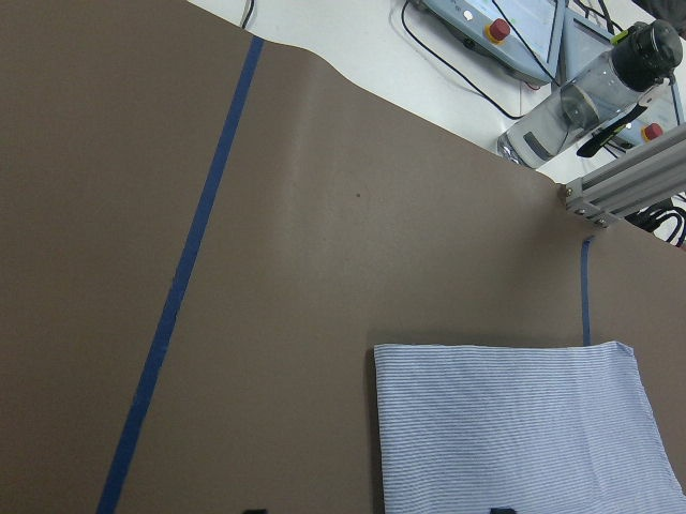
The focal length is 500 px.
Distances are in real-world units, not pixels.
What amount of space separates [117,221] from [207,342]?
10.2 cm

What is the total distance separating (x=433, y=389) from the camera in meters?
0.40

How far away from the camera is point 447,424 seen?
0.40m

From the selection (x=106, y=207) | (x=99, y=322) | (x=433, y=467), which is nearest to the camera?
(x=99, y=322)

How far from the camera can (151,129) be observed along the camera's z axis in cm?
37.0

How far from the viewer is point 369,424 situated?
37.2 cm

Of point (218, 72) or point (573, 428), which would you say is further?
point (573, 428)

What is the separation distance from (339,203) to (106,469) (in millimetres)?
256

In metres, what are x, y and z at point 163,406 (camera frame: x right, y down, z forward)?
(-0.113, 0.092, 0.314)

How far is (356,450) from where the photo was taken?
36.2 cm

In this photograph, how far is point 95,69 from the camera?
0.37 meters

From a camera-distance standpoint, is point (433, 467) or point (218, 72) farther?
point (218, 72)

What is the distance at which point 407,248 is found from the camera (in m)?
0.44

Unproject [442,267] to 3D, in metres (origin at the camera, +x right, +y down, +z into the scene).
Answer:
(0.090, 0.007, 0.455)

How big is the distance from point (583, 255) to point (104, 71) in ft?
1.63

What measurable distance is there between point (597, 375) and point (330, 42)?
19.32 inches

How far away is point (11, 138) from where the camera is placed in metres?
0.32

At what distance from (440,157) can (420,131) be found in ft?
0.11

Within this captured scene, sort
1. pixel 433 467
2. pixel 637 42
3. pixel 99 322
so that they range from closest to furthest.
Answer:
1. pixel 99 322
2. pixel 433 467
3. pixel 637 42

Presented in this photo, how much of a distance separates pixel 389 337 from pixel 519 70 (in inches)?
21.20

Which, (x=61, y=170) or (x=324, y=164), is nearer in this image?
(x=61, y=170)

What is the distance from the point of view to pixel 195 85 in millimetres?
399

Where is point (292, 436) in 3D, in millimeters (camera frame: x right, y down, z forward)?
(-35, 122, 344)
